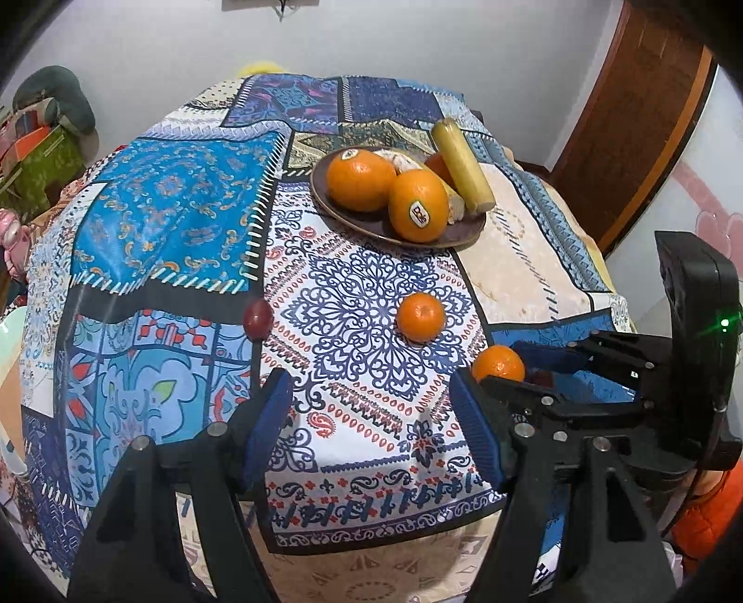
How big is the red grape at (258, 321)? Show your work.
Physical span: about 2.9 cm
Opposite edges: (258, 298), (258, 341)
Span in the image = 341 - 298 = 43 px
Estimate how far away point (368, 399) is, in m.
0.164
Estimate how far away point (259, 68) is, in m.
0.867
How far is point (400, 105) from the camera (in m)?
0.463
